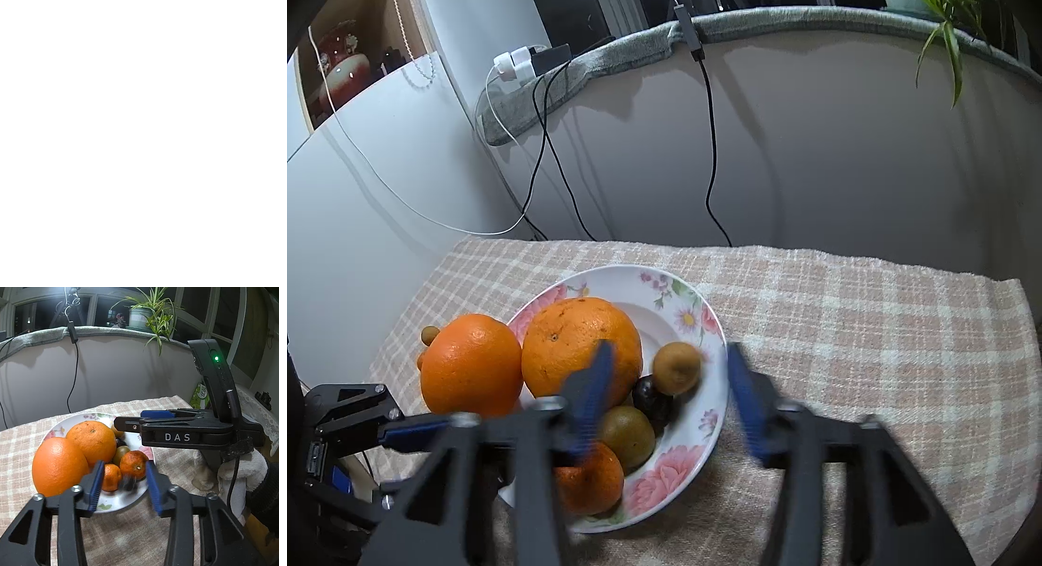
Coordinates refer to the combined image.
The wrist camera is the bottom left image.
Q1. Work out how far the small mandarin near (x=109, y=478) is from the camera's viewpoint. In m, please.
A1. 0.149 m from the camera.

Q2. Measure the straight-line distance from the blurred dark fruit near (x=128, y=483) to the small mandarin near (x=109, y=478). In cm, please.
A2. About 2.4 cm apart.

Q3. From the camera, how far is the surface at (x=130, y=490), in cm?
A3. Depth: 15.2 cm.

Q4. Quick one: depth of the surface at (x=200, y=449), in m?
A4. About 0.100 m.

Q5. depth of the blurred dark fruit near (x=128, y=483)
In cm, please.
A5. About 14.4 cm from the camera.

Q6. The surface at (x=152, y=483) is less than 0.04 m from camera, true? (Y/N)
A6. N

